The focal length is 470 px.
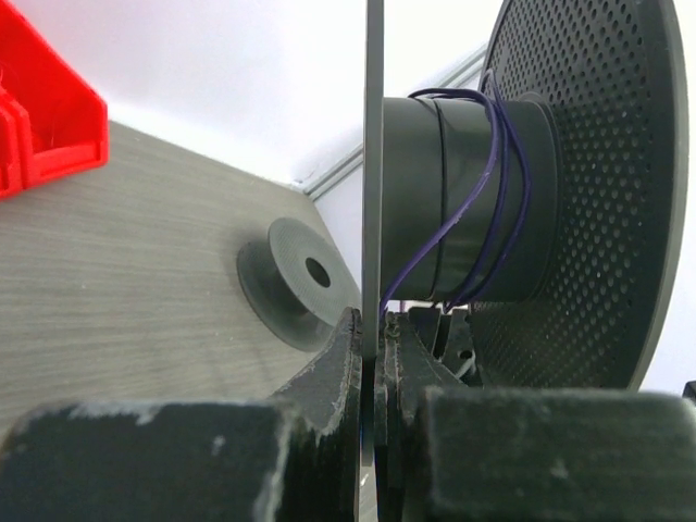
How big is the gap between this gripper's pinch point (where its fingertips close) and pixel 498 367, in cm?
8.2

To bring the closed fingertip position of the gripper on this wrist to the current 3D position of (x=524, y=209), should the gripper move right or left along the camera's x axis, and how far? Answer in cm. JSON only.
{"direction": "right", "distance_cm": 5.1}

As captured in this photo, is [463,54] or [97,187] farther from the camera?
[463,54]

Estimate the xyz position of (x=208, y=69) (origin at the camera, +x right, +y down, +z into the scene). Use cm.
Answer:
(-19.6, -27.2, 68.2)

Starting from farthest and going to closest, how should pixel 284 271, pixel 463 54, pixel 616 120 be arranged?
pixel 463 54 > pixel 284 271 > pixel 616 120

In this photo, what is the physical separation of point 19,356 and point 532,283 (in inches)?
15.27

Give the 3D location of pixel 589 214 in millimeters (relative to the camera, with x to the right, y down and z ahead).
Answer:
(71, -14, 133)

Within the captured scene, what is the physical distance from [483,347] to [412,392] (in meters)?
0.157

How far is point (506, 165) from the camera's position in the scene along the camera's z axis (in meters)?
0.158

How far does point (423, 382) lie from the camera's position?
0.284ft

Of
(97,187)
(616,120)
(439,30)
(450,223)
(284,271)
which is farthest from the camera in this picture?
(439,30)

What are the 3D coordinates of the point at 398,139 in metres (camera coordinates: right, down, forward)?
(0.018, -0.043, 0.165)

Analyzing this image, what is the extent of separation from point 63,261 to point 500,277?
43.4 cm

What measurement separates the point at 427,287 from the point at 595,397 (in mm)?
144

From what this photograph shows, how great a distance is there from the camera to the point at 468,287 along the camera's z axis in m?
0.174

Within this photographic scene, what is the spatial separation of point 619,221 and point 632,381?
41 millimetres

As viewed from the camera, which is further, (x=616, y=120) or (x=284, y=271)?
(x=284, y=271)

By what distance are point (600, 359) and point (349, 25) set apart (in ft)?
2.391

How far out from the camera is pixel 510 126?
0.160 metres

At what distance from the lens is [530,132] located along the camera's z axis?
6.36 inches

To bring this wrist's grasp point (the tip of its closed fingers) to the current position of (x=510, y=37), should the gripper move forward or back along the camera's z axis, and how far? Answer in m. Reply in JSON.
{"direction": "forward", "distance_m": 0.050}

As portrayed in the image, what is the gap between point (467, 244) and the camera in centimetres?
16.5

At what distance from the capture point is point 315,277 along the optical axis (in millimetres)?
737

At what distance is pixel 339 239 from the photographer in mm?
1040

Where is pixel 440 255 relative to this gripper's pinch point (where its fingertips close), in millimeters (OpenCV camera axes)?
(25, -21, 19)

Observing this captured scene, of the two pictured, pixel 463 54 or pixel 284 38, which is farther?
pixel 463 54

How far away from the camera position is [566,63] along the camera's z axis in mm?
150
